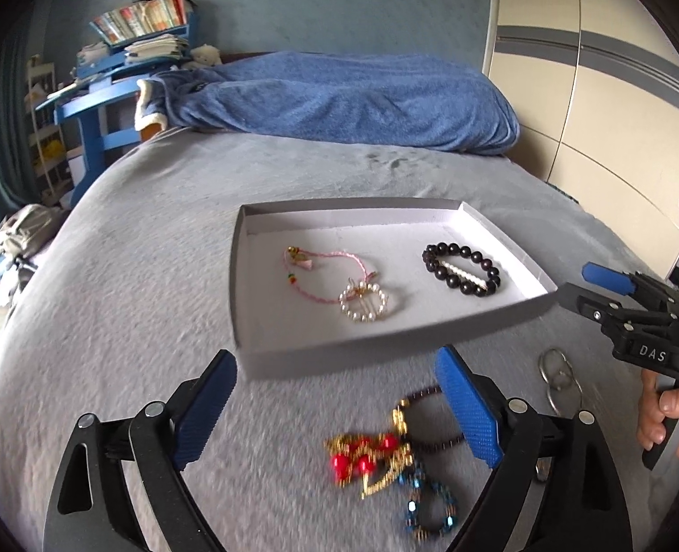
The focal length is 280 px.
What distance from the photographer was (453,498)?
0.350 ft

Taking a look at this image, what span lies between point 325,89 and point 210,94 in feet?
1.231

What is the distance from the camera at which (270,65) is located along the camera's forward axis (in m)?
0.830

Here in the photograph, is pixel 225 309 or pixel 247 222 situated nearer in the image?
pixel 225 309

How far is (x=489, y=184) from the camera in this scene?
1.876ft

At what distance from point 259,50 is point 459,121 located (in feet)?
3.872

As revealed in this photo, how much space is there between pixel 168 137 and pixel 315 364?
0.738 meters

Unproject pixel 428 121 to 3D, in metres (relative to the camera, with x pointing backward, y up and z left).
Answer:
(-0.796, 0.525, -0.305)

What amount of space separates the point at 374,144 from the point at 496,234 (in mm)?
633

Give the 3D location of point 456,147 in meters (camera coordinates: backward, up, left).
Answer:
(-0.807, 0.439, -0.401)

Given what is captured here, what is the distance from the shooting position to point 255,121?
729 millimetres

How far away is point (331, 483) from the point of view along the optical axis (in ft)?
0.390

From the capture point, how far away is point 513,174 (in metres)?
0.731

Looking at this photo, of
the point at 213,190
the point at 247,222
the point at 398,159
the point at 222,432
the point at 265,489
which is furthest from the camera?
the point at 398,159

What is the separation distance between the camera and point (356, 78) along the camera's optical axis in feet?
2.723

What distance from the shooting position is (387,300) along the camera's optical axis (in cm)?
21.9

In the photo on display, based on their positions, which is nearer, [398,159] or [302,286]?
[302,286]

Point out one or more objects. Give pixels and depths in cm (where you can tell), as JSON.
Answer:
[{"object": "dark bead bracelet", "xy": [462, 268]}, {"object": "white tray", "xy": [507, 246], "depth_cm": 28.2}, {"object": "blue blanket", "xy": [346, 99], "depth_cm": 74.8}, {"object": "wardrobe", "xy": [605, 94]}, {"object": "round pearl hair clip", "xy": [365, 302], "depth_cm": 22.9}, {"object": "pink cord bracelet", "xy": [319, 268]}]
